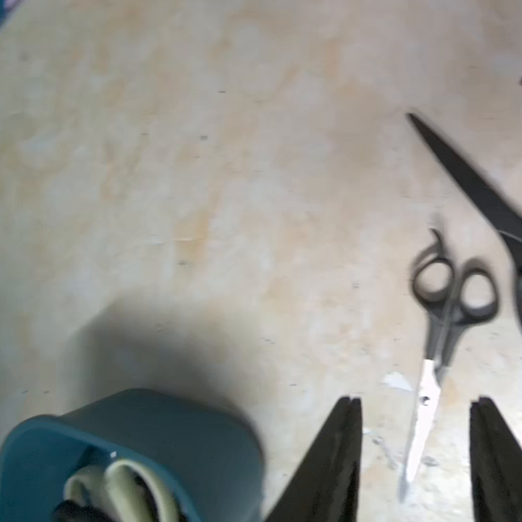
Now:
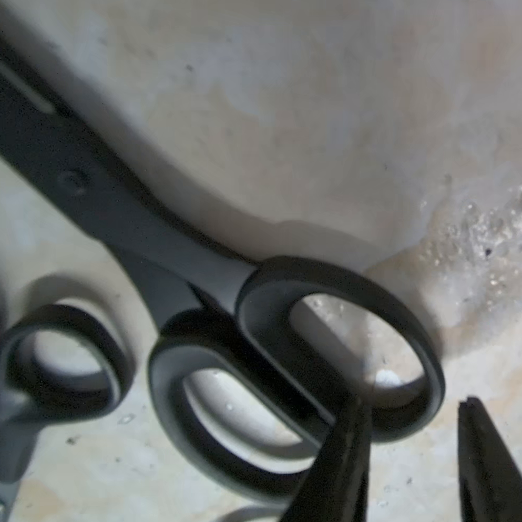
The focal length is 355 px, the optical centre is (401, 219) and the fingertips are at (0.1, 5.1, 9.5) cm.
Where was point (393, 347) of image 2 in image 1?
out of view
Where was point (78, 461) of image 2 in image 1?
[470, 363]
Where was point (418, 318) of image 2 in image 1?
out of view
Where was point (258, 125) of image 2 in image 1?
out of view
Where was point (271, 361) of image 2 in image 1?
out of view
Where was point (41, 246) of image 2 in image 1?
[471, 245]
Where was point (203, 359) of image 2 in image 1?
out of view
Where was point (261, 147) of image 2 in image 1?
out of view
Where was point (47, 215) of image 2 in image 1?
[475, 230]
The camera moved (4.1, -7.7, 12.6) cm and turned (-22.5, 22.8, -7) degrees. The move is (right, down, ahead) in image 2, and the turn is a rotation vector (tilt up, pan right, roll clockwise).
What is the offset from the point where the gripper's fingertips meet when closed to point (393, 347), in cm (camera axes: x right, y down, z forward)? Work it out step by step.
In image 1: out of view, so can't triangulate
Depth ≈ 10.2 cm
Right of the camera ≈ -0.2 cm
Down from the camera ≈ 3.4 cm
From the fingertips = (right, down, depth) - fingertips = (-0.2, 3.4, 10.2) - (0.1, 5.1, 9.5) = (-0.3, -1.7, 0.7) cm
Between the fingers? maybe
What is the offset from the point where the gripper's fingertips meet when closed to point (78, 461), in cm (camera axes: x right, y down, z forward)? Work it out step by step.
In image 1: (470, 363)
Lens distortion: small
Corrected for the turn = (470, 363) rotated by (22.5, -22.8, 7) degrees = (317, 214)
Parallax in y = 214 - 461 = -247 px
Pixels from centre = 214 - 219 = -5 px
Depth = (focal length × move down - pixels from centre × move ahead) / parallax = (355 × (-7.7) - (-5) × 12.6) / (-247) = (-2733.5 - (-63)) / (-247) = -2670.5 / (-247) = 10.8 cm
Right of the camera ≈ -9.9 cm
Down from the camera ≈ 6.9 cm
From the fingertips = (right, down, depth) - fingertips = (-9.9, 6.9, 10.8) - (0.1, 5.1, 9.5) = (-10.0, 1.8, 1.3) cm
Between the fingers? no
